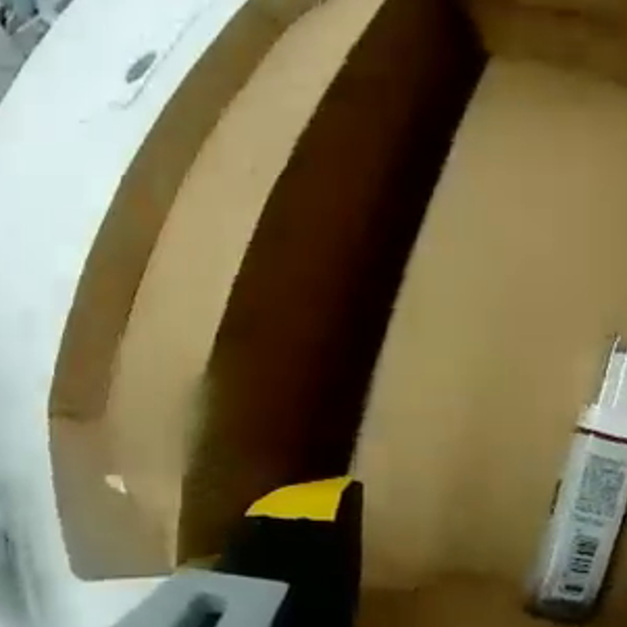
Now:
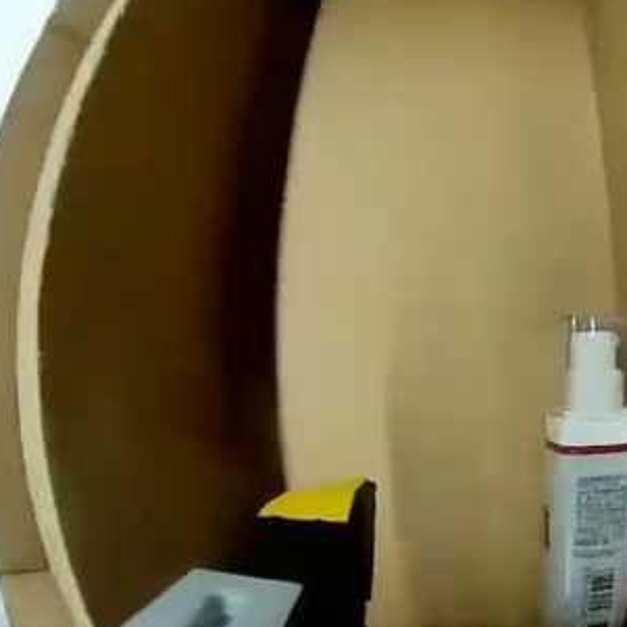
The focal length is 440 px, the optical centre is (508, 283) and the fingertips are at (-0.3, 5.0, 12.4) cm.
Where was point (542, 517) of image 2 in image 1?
[555, 488]
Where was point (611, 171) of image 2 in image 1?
out of view
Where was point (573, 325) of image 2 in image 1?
[615, 347]
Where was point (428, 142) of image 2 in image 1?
[546, 194]
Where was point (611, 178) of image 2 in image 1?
out of view
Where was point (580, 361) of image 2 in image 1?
[614, 373]
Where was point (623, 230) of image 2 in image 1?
out of view
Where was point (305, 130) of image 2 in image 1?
[453, 163]
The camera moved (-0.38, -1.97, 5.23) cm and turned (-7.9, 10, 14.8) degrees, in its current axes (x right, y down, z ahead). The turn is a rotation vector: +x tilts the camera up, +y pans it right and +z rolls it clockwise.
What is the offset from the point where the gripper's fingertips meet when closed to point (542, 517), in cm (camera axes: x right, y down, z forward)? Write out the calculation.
Same point in image 1: (555, 488)
Lens distortion: significant, but it mostly cancels in the depth
With the camera's turn undone = (555, 488) rotated by (7.9, -10, -14.8) degrees = (518, 409)
Shift in y = 409 - 517 = -108 px
Pixels from centre = 409 - 283 = 126 px
Depth = (focal length * move down - pixels from centre * move ahead) / shift = (440 * (-1.97) - 126 * 5.23) / (-108) = (-866.8 - 658.98) / (-108) = -1525.78 / (-108) = 14.1 cm
Right of the camera: about 1.2 cm
Down from the camera: about 8.3 cm
Offset = (right, down, depth) - fingertips = (1.2, 8.3, 14.1) - (-0.3, 5.0, 12.4) = (1.5, 3.3, 1.7) cm
If I closed now, would that point be between the fingertips? no
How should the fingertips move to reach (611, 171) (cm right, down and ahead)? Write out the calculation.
Same point in image 1: out of view, so can't triangulate
Depth by eye: about 15.6 cm
Right of the camera: about 3.8 cm
Down from the camera: about -4.1 cm
Offset = (right, down, depth) - fingertips = (3.8, -4.1, 15.6) - (-0.3, 5.0, 12.4) = (4.1, -9.1, 3.2) cm
If I closed now, would that point be between the fingertips? no
